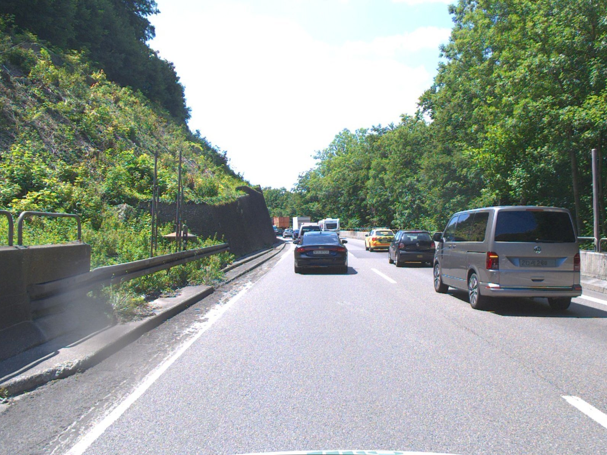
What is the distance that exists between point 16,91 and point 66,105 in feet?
11.7

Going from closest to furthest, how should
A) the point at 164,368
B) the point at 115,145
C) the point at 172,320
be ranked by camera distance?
the point at 164,368 < the point at 172,320 < the point at 115,145

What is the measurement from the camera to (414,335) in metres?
8.99

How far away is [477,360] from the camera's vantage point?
722 centimetres

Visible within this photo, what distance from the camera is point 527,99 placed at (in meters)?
26.6

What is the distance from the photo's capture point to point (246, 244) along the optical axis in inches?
1314

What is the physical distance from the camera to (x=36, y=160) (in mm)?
23106

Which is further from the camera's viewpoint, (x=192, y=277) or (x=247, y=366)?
(x=192, y=277)

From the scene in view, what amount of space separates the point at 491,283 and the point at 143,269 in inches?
258

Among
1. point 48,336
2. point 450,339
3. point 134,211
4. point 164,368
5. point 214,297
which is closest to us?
point 164,368

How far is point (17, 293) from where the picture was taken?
6776 mm

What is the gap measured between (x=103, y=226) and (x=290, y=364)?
13.4 metres

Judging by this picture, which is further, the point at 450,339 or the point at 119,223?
the point at 119,223

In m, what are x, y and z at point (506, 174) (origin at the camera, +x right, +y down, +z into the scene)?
(11.08, -2.74, 33.15)

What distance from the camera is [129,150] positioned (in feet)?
108

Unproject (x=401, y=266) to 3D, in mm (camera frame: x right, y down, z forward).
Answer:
(3909, 1487, 24210)

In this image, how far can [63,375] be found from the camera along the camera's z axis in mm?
6117

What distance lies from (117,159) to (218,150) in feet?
121

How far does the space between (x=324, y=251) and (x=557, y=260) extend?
405 inches

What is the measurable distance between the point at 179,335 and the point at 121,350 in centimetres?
148

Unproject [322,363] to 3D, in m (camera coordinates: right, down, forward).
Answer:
(0.22, 1.52, 7.18)

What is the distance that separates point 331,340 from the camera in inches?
342
